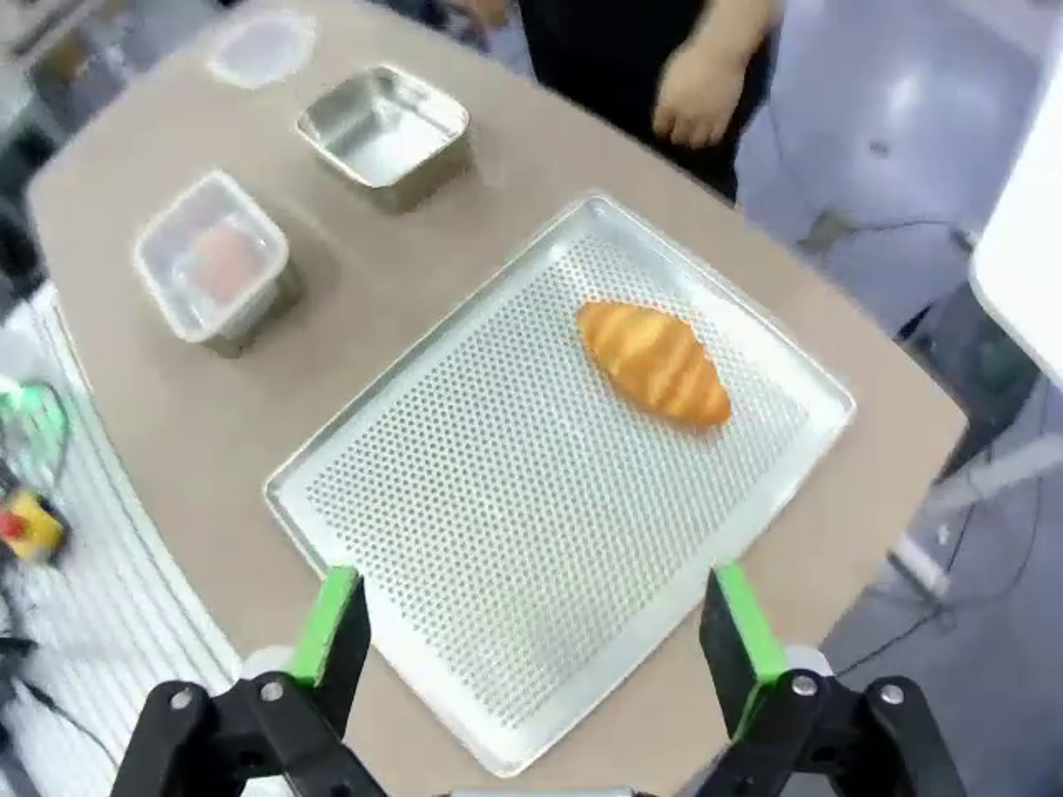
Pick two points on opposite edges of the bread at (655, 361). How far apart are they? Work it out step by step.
True size: about 13.5 cm
Endpoints: (577, 319), (728, 400)
Size in the image = sqrt((728 - 577)^2 + (400 - 319)^2) = 171 px
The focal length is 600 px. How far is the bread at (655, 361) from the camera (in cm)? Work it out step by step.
Depth = focal length * true size / size in the image = 600 * 13.5 / 171 = 47.4 cm
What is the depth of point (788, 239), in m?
1.513
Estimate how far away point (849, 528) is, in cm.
43.1
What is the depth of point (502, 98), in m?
0.611
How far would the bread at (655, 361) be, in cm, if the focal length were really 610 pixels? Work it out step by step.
Depth = focal length * true size / size in the image = 610 * 13.5 / 171 = 48.2 cm
